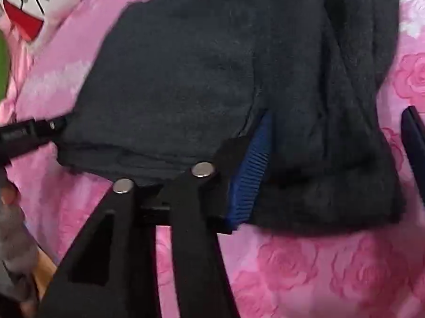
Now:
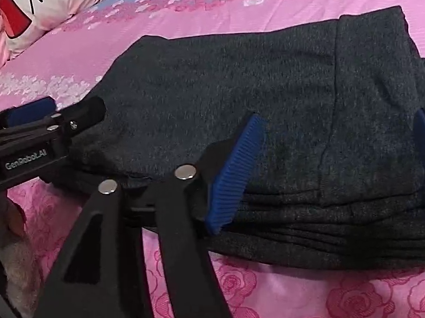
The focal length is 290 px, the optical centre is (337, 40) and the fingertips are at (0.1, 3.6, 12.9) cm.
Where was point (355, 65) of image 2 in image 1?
[270, 0]
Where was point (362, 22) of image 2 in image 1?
out of view
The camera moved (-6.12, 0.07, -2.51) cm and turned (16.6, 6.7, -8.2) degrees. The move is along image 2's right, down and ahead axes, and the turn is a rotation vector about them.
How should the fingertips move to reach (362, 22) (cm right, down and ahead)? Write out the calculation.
In image 1: out of view, so can't triangulate
Depth by eye: about 21.0 cm
Right of the camera = (x - centre x) * depth / focal length = (362 - 337) * 21.0 / 290 = 1.8 cm
Down from the camera = (y - centre y) * depth / focal length = (22 - 40) * 21.0 / 290 = -1.3 cm
Offset = (right, down, depth) - fingertips = (1.8, -1.3, 21.0) - (0.1, 3.6, 12.9) = (1.7, -4.9, 8.1) cm
Between the fingers? no
